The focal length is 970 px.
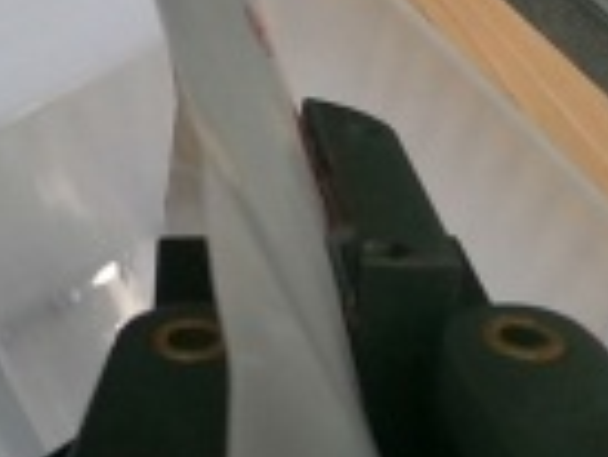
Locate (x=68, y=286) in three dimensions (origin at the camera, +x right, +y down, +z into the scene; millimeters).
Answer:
(-78, 19, 318)

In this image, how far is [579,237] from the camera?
10.26 inches

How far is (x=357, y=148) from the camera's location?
0.101m

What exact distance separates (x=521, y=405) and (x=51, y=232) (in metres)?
0.242

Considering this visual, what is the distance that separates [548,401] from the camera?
0.224 ft

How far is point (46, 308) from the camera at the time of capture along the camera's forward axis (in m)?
0.317

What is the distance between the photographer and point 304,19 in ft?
0.957

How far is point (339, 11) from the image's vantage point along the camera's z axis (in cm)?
28.9

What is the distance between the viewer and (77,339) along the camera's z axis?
31.4cm

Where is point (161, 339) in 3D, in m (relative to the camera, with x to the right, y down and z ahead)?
(-0.011, 0.008, 0.076)

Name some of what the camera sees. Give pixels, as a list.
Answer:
- packet [206, 42]

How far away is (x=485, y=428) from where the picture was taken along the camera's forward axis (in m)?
0.067
